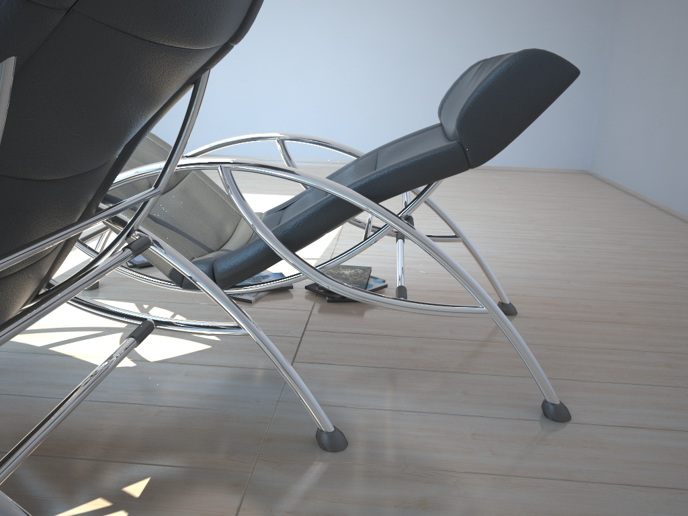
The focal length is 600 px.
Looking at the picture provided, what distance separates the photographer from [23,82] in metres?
0.64

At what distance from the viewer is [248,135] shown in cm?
224

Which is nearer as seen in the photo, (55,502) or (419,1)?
(55,502)

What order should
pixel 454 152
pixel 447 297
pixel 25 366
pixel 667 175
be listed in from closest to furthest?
1. pixel 454 152
2. pixel 25 366
3. pixel 447 297
4. pixel 667 175

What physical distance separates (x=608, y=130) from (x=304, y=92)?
3.01 meters

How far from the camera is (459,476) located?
137 cm

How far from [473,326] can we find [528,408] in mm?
570

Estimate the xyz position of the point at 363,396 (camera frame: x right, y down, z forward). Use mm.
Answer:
(57, 396, 1710)

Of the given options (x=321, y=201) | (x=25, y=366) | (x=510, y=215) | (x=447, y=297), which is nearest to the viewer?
(x=321, y=201)

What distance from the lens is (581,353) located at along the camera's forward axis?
2022 millimetres

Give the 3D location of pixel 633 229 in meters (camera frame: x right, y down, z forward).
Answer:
(1.85, -0.18, 3.81)

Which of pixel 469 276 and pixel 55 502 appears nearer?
pixel 55 502

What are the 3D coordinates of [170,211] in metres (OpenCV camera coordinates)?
(-0.54, -0.14, 1.87)

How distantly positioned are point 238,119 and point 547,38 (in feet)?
10.5

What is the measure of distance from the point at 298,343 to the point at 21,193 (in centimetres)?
130

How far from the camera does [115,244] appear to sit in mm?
1299

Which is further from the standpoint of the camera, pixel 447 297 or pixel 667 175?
pixel 667 175

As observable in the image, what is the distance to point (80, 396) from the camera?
108cm

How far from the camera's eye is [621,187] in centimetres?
525

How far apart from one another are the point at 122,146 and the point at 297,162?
17.5 ft

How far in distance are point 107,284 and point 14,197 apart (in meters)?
1.82

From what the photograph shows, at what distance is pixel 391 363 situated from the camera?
1.91 m

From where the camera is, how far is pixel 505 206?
14.4 ft
